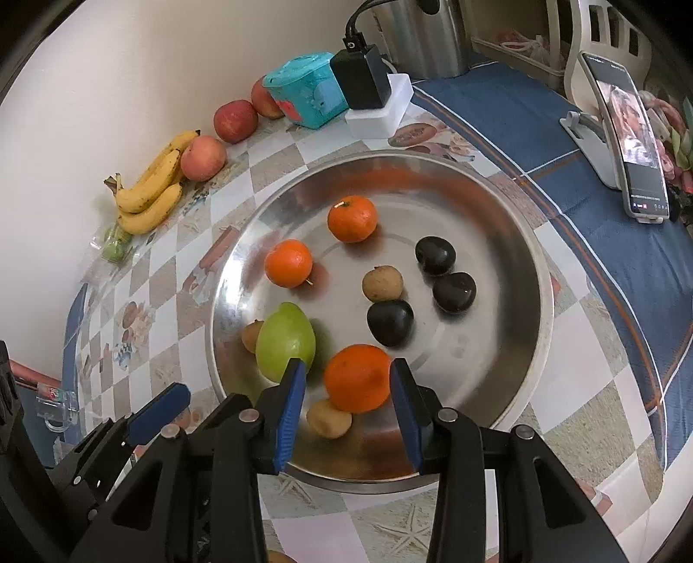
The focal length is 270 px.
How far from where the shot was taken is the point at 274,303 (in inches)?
8.19

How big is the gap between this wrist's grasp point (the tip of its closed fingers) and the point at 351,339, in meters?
0.049

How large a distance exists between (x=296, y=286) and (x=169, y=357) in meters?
0.176

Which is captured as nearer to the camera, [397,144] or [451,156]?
[451,156]

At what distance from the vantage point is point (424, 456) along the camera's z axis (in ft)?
0.208

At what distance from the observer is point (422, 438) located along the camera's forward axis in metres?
0.069

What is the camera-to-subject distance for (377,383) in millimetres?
127

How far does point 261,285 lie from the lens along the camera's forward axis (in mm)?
215

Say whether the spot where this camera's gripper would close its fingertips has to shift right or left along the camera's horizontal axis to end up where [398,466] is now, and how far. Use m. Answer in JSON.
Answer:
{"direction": "right", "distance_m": 0.027}

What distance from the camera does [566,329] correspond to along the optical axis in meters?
0.126

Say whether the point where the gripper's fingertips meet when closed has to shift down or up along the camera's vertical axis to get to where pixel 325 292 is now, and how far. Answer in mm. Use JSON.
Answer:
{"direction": "up", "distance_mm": 41}

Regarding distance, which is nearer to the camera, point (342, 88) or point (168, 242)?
point (342, 88)

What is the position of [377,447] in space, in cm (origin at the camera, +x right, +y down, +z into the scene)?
(1.9, 8.9, 13.9)

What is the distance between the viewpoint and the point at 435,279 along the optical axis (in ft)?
0.561

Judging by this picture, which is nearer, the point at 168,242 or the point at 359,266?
the point at 359,266

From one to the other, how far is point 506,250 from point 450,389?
0.303ft

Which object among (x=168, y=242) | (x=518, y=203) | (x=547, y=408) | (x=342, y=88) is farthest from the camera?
(x=168, y=242)

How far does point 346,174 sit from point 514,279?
0.493ft

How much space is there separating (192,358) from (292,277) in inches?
5.41

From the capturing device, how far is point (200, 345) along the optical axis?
22.5 centimetres

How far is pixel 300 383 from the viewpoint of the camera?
0.108 m

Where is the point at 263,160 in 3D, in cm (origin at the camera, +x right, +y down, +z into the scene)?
(-10.4, -17.4, 29.3)

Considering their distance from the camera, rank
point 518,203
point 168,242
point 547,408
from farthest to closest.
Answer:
point 168,242 → point 518,203 → point 547,408

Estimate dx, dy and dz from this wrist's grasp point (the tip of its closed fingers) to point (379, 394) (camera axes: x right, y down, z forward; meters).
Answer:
(0.017, 0.014, 0.002)

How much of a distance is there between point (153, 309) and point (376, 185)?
0.301m

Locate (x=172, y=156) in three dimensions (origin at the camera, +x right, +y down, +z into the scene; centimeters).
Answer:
(-26.9, -22.1, 30.5)

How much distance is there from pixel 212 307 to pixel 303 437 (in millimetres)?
119
